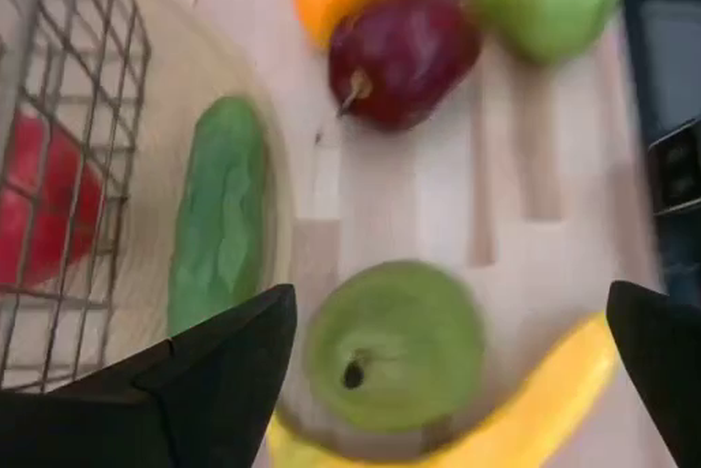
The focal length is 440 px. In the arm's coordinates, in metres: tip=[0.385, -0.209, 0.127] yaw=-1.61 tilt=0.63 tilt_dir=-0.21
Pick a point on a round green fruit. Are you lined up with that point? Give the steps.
Round green fruit: at (396, 345)
Going straight down, the gripper lands at: (417, 320)
Offset right in the picture: about -0.009 m
Offset up in the picture: about -0.010 m
Picture right, in the arm's axes = (cos(yaw), sin(yaw)) = (cos(-1.61), sin(-1.61)) = (-0.039, -0.999)
Picture up, in the arm's axes = (-sin(yaw), cos(yaw)) = (0.999, -0.039)
Move = offset right * picture right + offset up * picture up = -0.009 * (-0.039, -0.999) + (-0.010) * (0.999, -0.039) = (-0.010, 0.009) m
Target = tip + move = (0.385, -0.209) + (-0.010, 0.009) = (0.375, -0.200) m
Length of the move = sqrt((-0.010)^2 + 0.009^2) = 0.013 m
Lined up (within 0.02 m)? 0.013 < 0.02, so yes
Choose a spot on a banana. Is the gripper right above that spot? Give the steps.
Banana: at (518, 414)
Going straight down, the gripper lands at: (417, 320)
Offset right in the picture: about 0.051 m
Offset up in the picture: about -0.040 m
Picture right, in the arm's axes = (cos(yaw), sin(yaw)) = (cos(-1.61), sin(-1.61)) = (-0.039, -0.999)
Picture up, in the arm's axes = (-sin(yaw), cos(yaw)) = (0.999, -0.039)
Move = offset right * picture right + offset up * picture up = 0.051 * (-0.039, -0.999) + (-0.040) * (0.999, -0.039) = (-0.042, -0.049) m
Target = tip + move = (0.385, -0.209) + (-0.042, -0.049) = (0.343, -0.258) m
Length of the move = sqrt((-0.042)^2 + (-0.049)^2) = 0.065 m
Lined up (within 0.02 m)? 0.065 >= 0.02, so no
